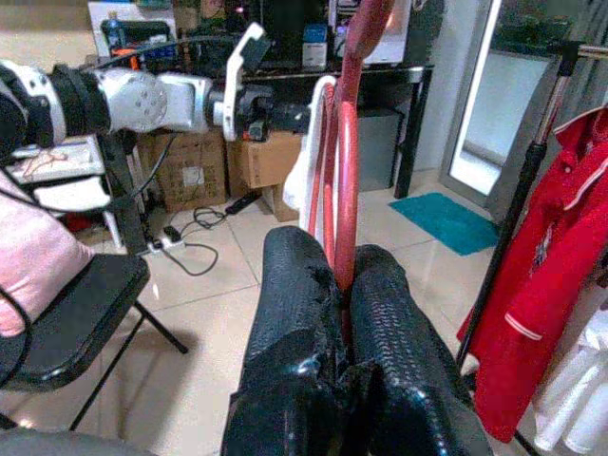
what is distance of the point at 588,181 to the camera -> ~54.0 cm
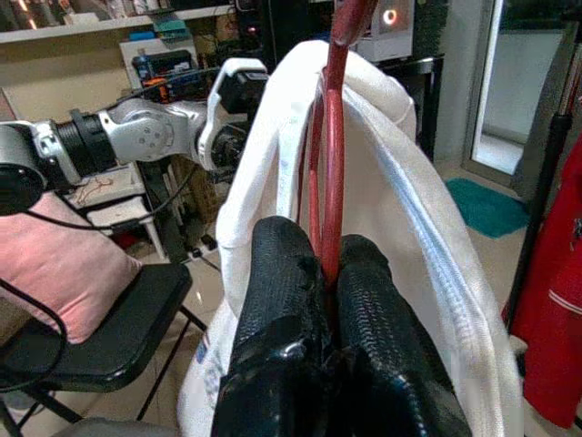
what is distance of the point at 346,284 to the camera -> ~7.1 cm
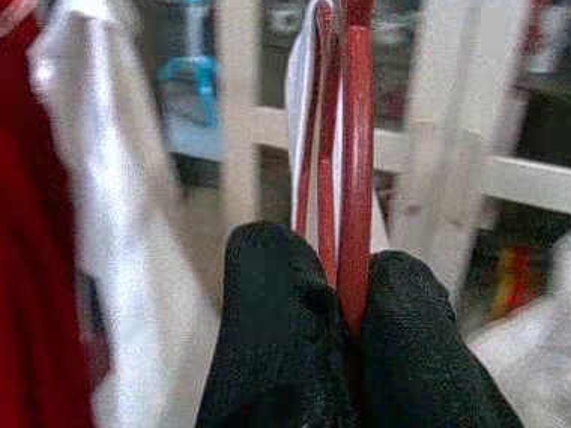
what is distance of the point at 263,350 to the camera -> ~6.4 cm
